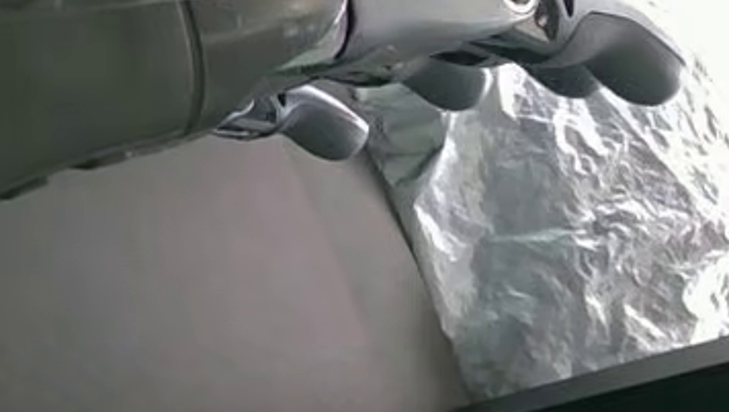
Quick check: how far is the spot at <662, 316> from the grey parcel at <598, 226>? Use a full sentence.

The distance separating the spot at <662, 316> and the grey parcel at <598, 226> is roughly 5.0 cm.

I want to know how far the grey parcel at <598, 226> is from the camera. Use a full sentence.

The depth at the grey parcel at <598, 226> is 39.0 cm.

Farther one, the spot at <605, 169> or the spot at <228, 193>? Use a full sentence.

Looking at the spot at <605, 169> and the spot at <228, 193>, the one further back is the spot at <605, 169>.

Which is closer: the spot at <629, 322>, the spot at <611, 402>? Use a full sentence.

Weighing the spot at <629, 322> against the spot at <611, 402> for camera distance, the nearer is the spot at <611, 402>.

